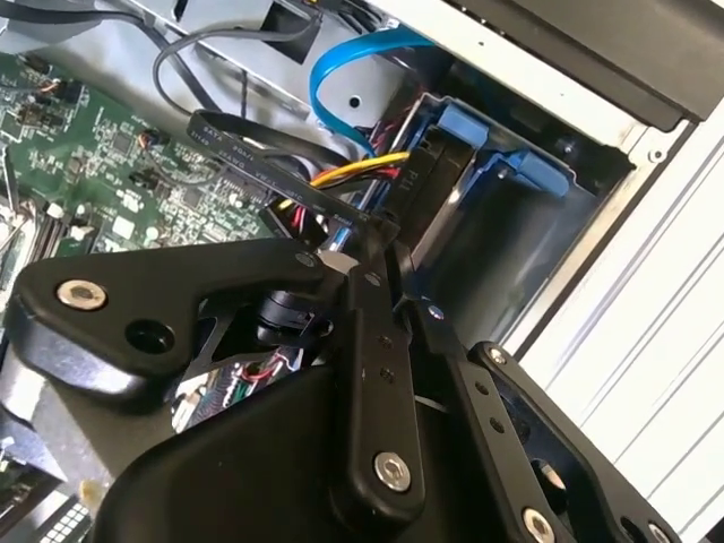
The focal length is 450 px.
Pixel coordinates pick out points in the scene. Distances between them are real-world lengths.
[request] Work out how far point (x=328, y=287) is from point (x=345, y=329).
[reply] 0.8 inches
[request] Work out how far point (x=658, y=154) is from point (x=213, y=75).
[reply] 10.4 inches
[request] Work out how far point (x=523, y=98) is from point (x=405, y=25).
[reply] 1.7 inches
[request] How far into the scene is point (x=658, y=154), counting from the camera?
[reply] 5.2 inches
[request] Compute the depth of point (x=328, y=287) in camera coordinates.
[reply] 4.4 inches
